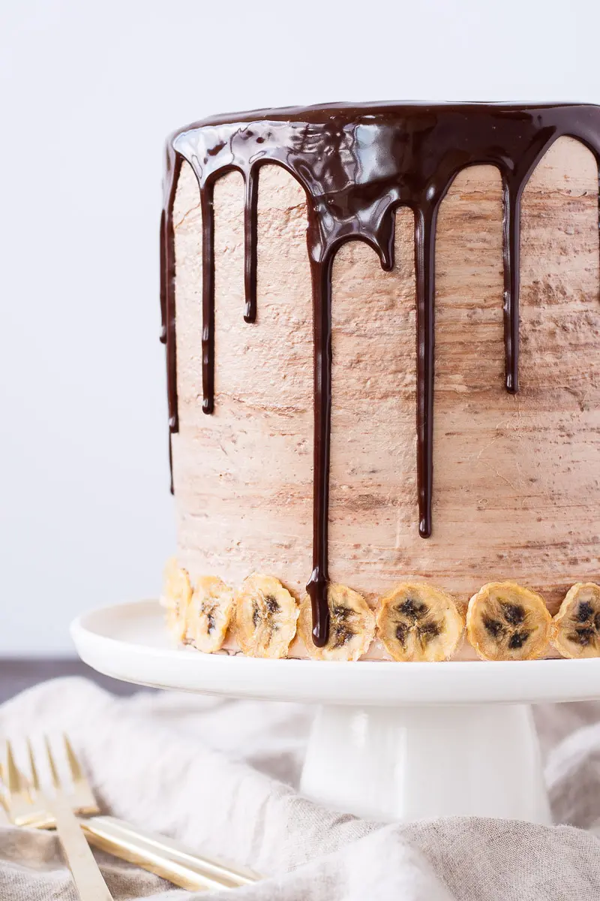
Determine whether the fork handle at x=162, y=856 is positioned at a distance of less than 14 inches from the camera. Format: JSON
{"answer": false}
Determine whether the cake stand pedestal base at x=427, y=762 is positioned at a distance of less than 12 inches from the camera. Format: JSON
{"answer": false}
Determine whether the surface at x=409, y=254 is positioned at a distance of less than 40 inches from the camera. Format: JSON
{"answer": true}
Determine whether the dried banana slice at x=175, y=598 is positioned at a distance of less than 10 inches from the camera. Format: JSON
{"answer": false}
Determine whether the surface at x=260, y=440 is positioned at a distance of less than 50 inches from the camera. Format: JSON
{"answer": true}
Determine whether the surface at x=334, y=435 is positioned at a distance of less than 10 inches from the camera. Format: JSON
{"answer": false}
